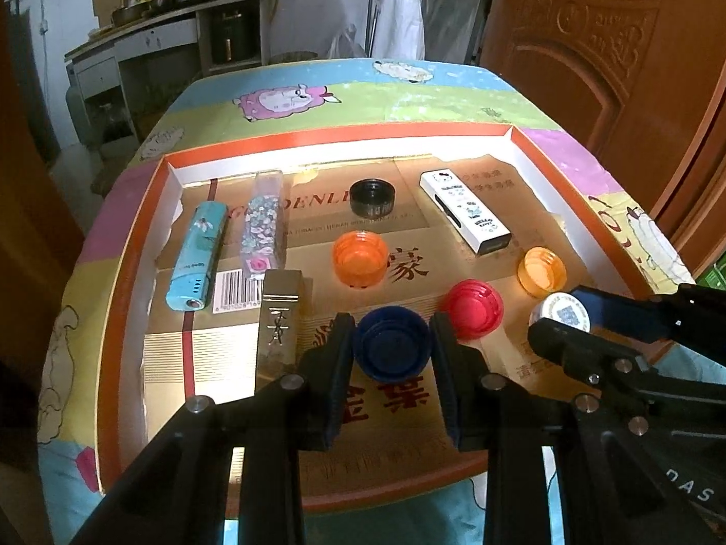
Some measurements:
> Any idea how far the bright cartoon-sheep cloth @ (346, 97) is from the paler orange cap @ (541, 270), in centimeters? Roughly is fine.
29 cm.
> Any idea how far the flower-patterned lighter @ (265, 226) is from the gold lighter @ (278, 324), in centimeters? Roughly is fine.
6 cm.
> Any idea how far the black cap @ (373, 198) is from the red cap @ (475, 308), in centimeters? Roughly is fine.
9 cm.
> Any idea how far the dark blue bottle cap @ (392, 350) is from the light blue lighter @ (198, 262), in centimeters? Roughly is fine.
12 cm.
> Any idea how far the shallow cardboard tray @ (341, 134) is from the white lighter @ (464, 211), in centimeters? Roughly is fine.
11 cm.
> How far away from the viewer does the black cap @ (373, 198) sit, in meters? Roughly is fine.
0.20 m.
